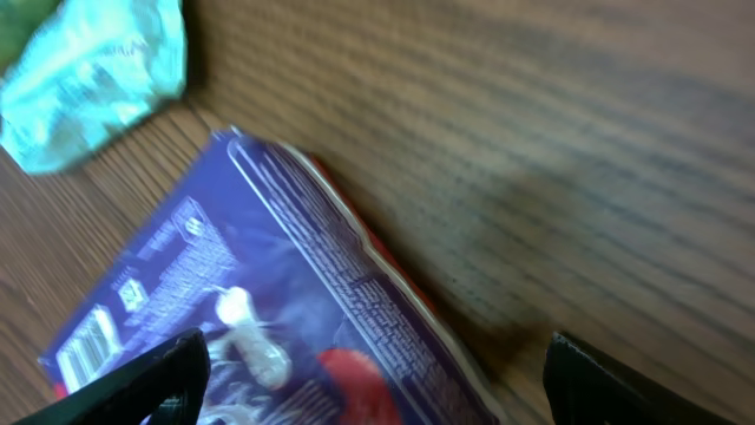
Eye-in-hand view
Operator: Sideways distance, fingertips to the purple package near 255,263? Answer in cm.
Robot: left 3.4 cm
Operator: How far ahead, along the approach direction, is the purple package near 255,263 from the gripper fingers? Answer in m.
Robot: 0.023 m
